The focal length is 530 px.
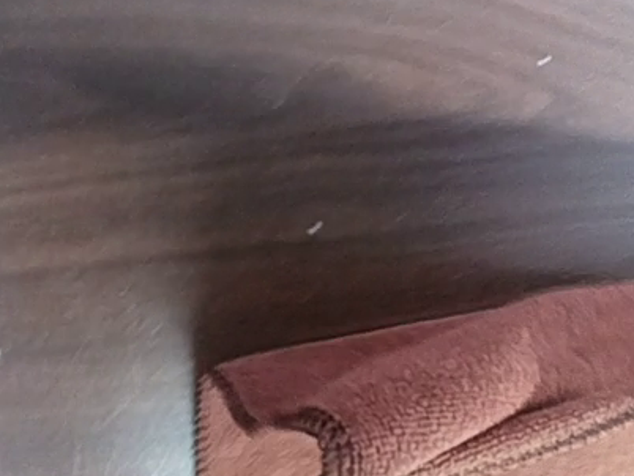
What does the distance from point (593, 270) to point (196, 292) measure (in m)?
0.21

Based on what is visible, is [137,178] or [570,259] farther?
[570,259]

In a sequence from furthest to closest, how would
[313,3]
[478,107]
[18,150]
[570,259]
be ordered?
[570,259] > [478,107] > [313,3] > [18,150]

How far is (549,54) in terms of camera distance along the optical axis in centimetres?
23.9

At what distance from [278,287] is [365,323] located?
0.04 metres

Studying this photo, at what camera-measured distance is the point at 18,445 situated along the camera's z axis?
171 millimetres

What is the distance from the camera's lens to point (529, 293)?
0.808ft

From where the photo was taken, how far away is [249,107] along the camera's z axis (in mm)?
191

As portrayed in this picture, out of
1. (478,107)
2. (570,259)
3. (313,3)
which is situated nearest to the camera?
(313,3)

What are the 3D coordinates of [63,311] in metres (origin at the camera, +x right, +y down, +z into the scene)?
(-0.091, 0.027, 0.175)

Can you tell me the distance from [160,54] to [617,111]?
0.786ft

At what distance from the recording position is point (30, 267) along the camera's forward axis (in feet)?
0.56

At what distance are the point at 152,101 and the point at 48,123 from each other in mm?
38

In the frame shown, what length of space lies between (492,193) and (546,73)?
7.1 centimetres

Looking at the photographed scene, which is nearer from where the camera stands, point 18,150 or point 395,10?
point 18,150

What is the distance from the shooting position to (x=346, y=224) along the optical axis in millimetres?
209

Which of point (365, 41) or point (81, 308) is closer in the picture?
point (81, 308)

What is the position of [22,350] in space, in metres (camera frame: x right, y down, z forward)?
(-0.107, 0.041, 0.170)

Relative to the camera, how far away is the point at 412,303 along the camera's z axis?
223 mm

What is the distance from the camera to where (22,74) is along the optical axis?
0.16 meters

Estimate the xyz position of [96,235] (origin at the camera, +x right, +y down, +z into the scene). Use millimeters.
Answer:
(-78, -1, 177)

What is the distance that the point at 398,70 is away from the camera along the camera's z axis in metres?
0.21

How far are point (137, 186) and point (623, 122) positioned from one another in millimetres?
256
